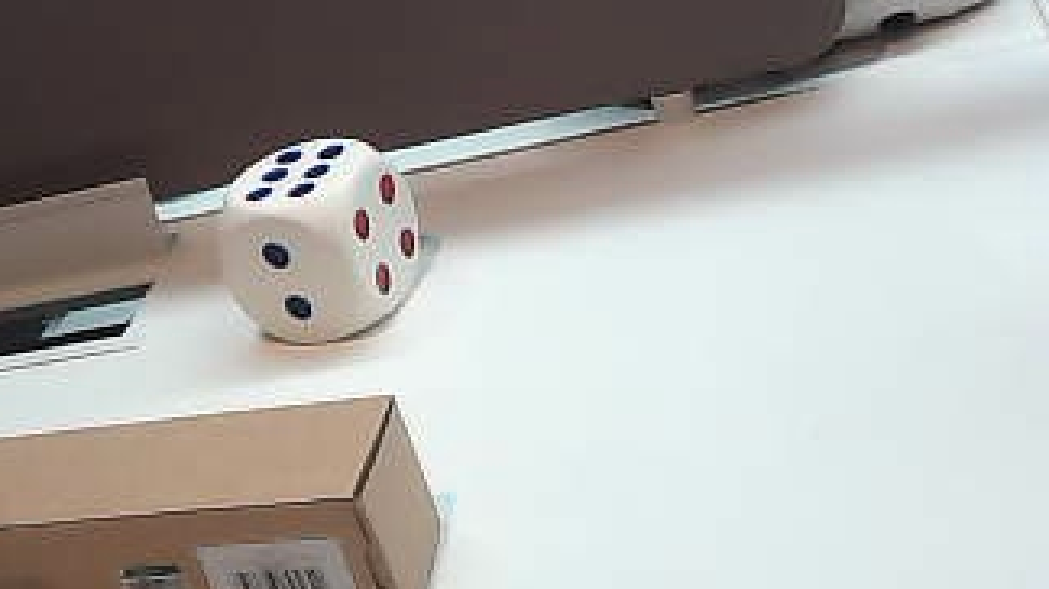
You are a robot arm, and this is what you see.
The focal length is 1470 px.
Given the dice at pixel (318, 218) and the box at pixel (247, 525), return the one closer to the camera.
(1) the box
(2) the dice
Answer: 1
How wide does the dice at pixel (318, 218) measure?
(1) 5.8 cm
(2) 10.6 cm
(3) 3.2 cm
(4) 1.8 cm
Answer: 2
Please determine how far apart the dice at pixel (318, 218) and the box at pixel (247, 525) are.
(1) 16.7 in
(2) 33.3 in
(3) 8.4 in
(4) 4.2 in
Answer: 3
